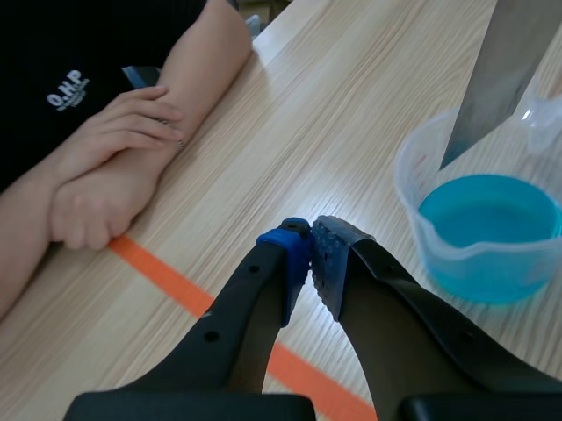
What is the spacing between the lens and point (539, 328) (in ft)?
0.619

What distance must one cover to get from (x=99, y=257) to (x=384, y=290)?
0.346 meters

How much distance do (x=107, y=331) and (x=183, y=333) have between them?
8.0cm

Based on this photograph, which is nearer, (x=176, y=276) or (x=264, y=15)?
(x=176, y=276)

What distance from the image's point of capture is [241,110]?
42.1 centimetres

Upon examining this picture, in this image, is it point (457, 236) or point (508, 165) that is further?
point (508, 165)

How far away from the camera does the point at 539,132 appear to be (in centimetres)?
26.0

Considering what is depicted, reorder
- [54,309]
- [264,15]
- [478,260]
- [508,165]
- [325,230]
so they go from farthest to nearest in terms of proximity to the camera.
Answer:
[264,15]
[54,309]
[508,165]
[478,260]
[325,230]

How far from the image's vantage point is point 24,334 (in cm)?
32.6

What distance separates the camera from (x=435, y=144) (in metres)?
0.199

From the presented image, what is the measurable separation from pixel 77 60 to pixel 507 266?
1.596 ft

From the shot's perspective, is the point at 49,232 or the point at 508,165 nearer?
the point at 508,165

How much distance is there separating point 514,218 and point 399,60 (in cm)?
23.6

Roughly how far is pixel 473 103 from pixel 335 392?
0.172 meters

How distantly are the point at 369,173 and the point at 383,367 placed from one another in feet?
0.746

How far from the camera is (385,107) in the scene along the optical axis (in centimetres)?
33.7

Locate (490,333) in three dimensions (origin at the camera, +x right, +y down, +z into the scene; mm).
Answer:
(118, 66, 195)

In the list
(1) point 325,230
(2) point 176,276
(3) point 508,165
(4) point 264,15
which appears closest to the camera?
(1) point 325,230

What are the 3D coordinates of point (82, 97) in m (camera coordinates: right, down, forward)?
(-0.250, -0.150, 0.425)

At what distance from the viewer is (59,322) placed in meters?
0.320

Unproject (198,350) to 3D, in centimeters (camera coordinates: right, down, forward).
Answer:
(-1.6, 2.5, 6.4)

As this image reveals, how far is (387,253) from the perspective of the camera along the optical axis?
0.095 metres

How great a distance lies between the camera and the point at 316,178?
313 millimetres
